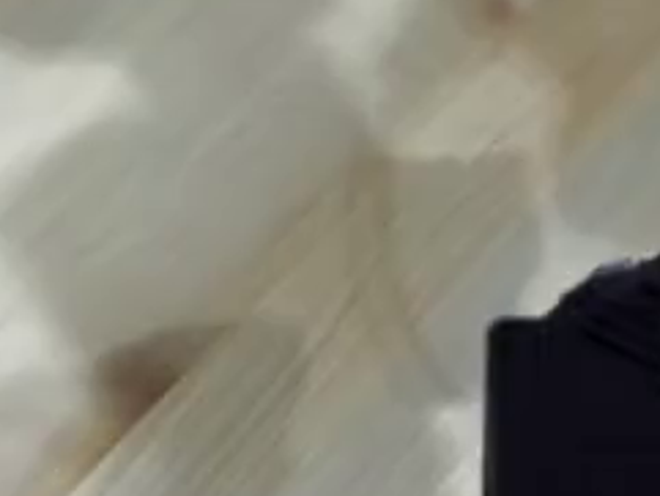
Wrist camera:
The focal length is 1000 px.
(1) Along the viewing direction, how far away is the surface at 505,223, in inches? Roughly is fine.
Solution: It's about 13 in away.
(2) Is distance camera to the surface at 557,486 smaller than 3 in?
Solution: No.
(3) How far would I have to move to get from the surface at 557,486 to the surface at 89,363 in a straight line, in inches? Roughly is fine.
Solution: Around 8 in.
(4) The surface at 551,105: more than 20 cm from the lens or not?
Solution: Yes.
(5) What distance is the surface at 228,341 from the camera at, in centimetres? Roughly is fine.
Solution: Looks like 32 cm.
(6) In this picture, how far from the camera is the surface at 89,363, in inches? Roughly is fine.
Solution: Around 12 in.
